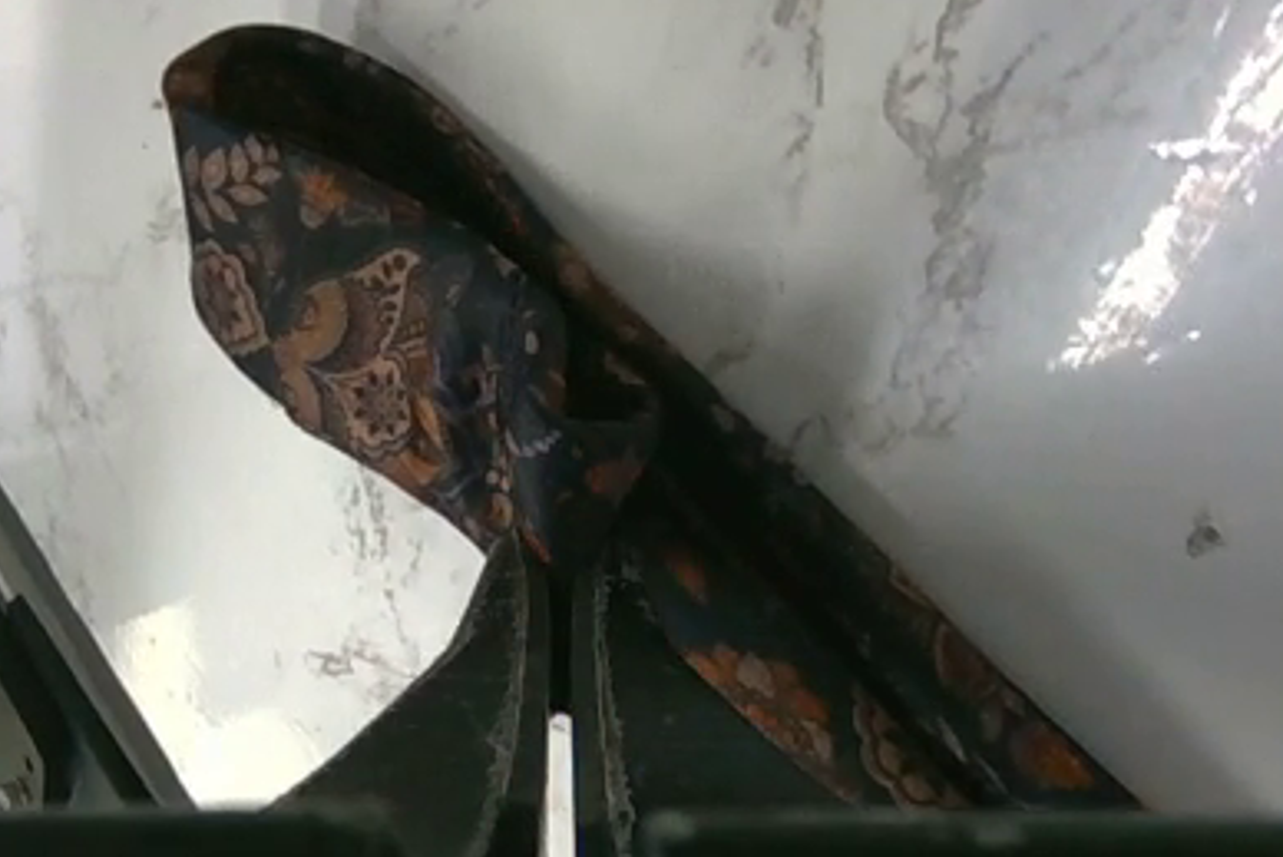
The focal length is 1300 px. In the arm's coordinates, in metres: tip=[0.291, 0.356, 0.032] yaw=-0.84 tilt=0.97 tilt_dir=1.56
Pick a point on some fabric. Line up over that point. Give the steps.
Fabric: at (381, 279)
Spot straight below the gripper: (694, 522)
Error right in the picture ≈ -0.033 m
Error up in the picture ≈ 0.029 m
Picture right, in the arm's axes = (cos(yaw), sin(yaw)) = (cos(-0.84), sin(-0.84)) = (0.667, -0.745)
Picture up, in the arm's axes = (-sin(yaw), cos(yaw)) = (0.745, 0.667)
Move = error right × picture right + error up × picture up = -0.033 × (0.667, -0.745) + 0.029 × (0.745, 0.667) = (0.000, 0.044) m
New position = tip + move = (0.291, 0.356) + (0.000, 0.044) = (0.291, 0.400) m
Length of the move = √(0.000² + 0.044²) = 0.044 m
Already lined up (within 0.02 m)? 0.044 ≥ 0.02, so no
